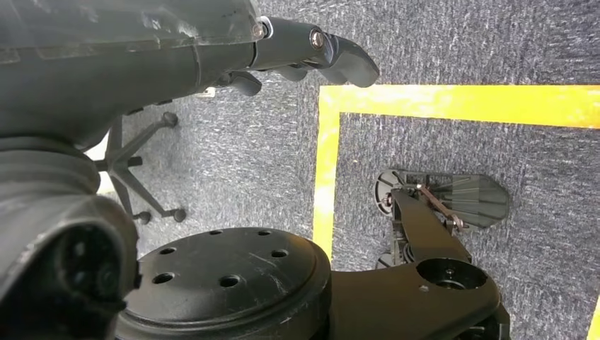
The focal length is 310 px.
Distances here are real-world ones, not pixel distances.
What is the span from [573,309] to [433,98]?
0.38m

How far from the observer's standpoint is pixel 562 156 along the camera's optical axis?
0.43 meters

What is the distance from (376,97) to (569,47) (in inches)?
11.38

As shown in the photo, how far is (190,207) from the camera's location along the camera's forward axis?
1120 millimetres

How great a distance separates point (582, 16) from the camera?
0.40 meters

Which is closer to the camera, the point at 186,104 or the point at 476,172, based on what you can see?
the point at 476,172

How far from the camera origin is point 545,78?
43.2 cm

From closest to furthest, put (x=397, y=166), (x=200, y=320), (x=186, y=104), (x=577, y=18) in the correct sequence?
(x=200, y=320), (x=577, y=18), (x=397, y=166), (x=186, y=104)

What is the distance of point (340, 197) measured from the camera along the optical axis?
0.69m

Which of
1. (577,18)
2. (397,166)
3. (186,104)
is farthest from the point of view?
(186,104)

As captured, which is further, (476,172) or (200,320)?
(476,172)

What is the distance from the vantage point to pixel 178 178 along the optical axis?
44.74 inches

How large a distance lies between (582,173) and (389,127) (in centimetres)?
29.1

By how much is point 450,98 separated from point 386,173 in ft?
0.57

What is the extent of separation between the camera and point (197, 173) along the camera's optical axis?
1.06 meters

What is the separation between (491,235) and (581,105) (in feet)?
0.74

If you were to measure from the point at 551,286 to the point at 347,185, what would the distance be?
38.0 centimetres

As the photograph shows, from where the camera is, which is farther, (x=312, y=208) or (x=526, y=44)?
(x=312, y=208)

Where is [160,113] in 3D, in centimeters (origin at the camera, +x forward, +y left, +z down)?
(114.0, 52.3, -20.1)

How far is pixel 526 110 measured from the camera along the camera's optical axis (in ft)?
1.47

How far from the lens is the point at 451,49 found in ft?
1.64

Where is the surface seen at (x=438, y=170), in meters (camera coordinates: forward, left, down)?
(0.542, -0.245, 0.005)

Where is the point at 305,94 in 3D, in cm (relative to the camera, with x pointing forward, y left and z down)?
(71.3, -1.1, -17.0)
